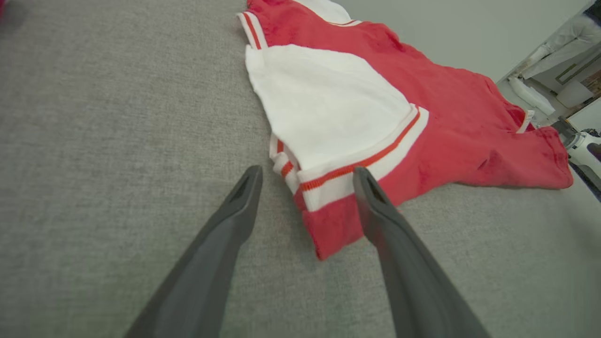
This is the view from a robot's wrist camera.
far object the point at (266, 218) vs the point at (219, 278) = The point at (266, 218)
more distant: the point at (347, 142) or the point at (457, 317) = The point at (347, 142)
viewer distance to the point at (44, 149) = 3 inches
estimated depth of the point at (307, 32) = 8 inches
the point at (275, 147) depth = 5 inches
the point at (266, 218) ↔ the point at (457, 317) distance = 3 inches
